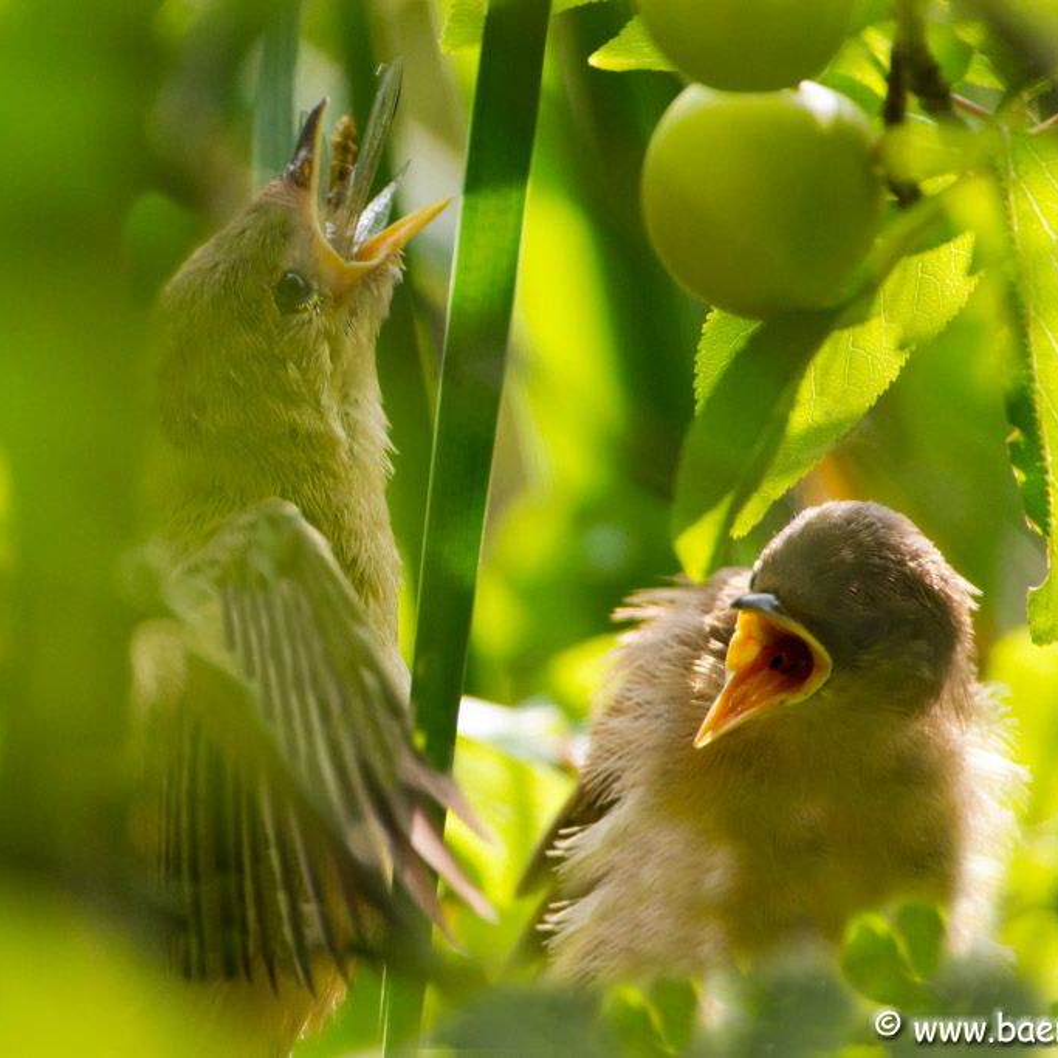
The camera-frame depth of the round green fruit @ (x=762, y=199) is 25.6 cm.
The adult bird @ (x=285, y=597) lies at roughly 29.3 cm from the camera.
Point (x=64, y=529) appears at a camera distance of 18.5 cm.
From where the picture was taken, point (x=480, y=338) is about 30.3 cm away.
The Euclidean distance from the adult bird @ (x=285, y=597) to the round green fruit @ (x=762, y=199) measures 7.7 cm.
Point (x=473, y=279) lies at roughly 30.1 cm from the camera.
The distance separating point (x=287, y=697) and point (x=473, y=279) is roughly 6.0 cm.
